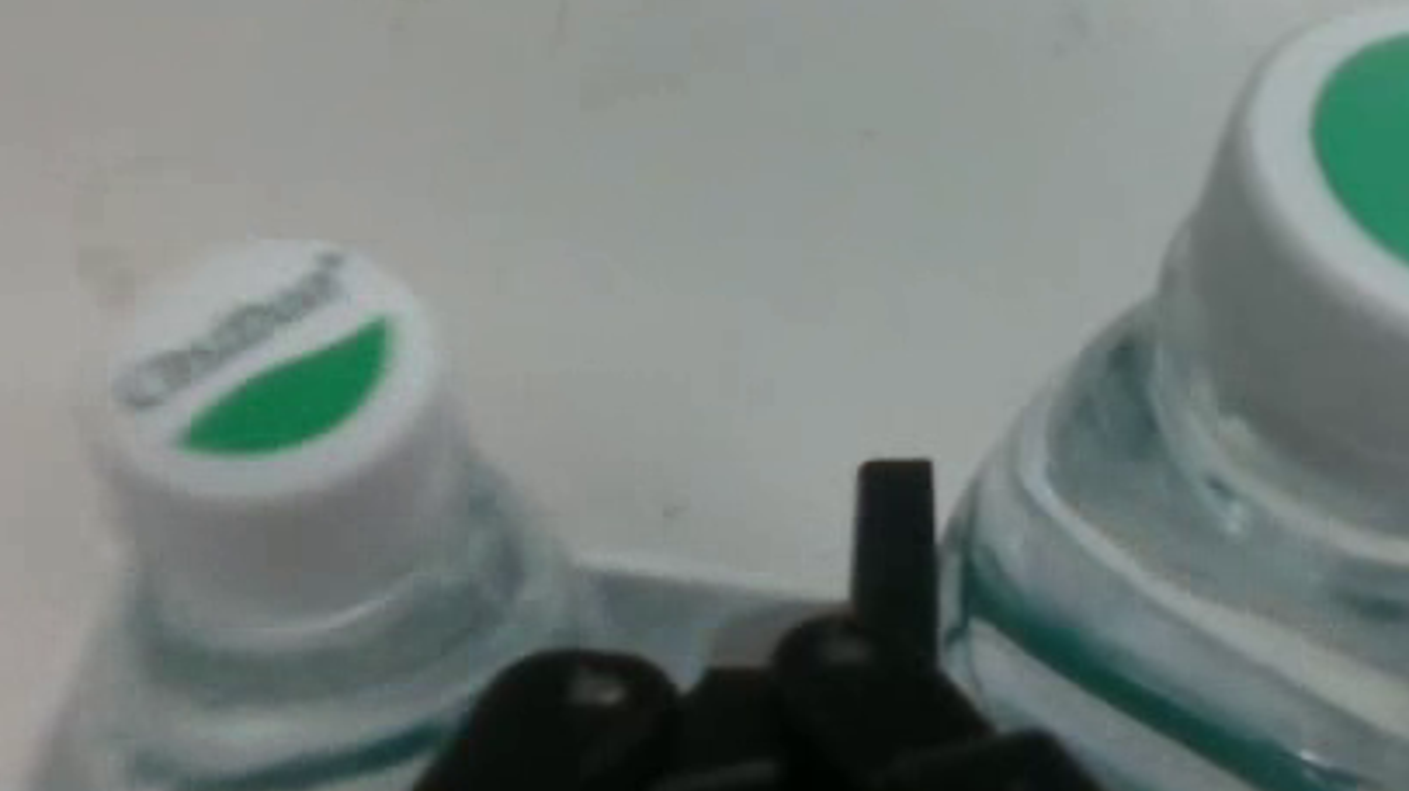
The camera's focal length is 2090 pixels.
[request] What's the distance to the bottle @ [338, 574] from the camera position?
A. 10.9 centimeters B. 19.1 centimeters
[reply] B.
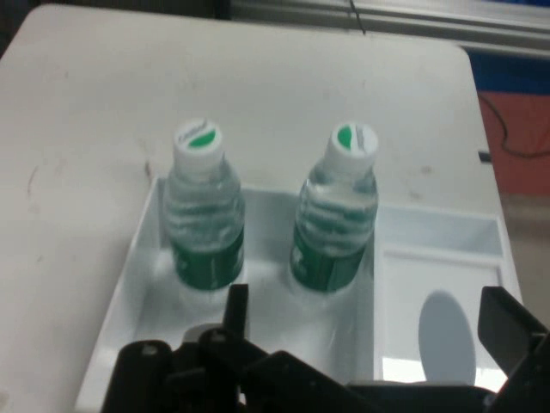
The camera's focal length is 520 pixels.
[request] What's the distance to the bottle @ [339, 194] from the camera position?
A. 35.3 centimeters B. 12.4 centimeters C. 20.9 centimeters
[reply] A.
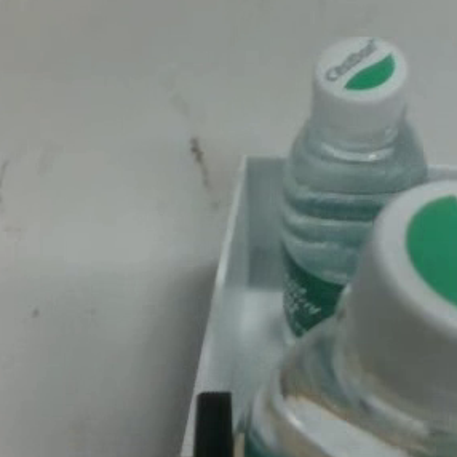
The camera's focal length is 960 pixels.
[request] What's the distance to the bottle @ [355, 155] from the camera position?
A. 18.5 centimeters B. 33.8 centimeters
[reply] B.
